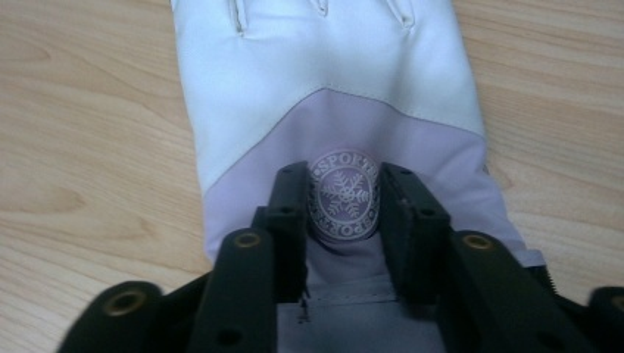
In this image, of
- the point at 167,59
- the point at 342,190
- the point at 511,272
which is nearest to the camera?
the point at 511,272

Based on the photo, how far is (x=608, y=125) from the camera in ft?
0.412

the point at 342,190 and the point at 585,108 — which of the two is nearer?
the point at 342,190

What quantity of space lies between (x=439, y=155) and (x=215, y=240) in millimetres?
79

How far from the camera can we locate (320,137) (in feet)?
0.352

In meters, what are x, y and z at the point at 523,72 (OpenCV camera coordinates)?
(0.092, -0.045, 0.138)

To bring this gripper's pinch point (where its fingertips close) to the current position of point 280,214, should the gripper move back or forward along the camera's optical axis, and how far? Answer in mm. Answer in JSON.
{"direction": "back", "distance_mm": 38}

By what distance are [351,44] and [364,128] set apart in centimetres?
3.3

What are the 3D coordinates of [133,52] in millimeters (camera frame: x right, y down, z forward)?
(-93, -65, 165)

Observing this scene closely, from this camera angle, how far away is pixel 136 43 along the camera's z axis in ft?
0.549

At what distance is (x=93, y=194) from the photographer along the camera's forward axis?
138mm

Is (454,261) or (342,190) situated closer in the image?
(454,261)

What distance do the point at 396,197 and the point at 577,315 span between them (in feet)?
0.139

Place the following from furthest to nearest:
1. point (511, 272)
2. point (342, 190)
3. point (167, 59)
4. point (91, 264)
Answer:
point (167, 59) → point (91, 264) → point (342, 190) → point (511, 272)

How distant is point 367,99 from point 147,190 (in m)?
0.098

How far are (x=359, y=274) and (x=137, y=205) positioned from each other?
97mm

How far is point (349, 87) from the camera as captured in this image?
0.111 metres

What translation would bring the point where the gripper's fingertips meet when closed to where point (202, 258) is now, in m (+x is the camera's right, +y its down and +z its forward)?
(-0.051, 0.025, 0.010)

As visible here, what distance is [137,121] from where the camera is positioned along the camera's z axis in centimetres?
14.9

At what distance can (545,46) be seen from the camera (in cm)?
14.2

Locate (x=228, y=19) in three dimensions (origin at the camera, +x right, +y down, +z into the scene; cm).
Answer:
(-3.2, -6.1, 12.5)

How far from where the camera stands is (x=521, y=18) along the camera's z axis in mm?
149

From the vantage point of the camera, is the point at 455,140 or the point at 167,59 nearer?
the point at 455,140

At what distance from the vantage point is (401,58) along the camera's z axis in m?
0.117

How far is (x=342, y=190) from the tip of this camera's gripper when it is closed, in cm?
1.4

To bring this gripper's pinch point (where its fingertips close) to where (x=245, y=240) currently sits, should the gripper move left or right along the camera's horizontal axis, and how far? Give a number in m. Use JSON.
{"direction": "left", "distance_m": 0.024}
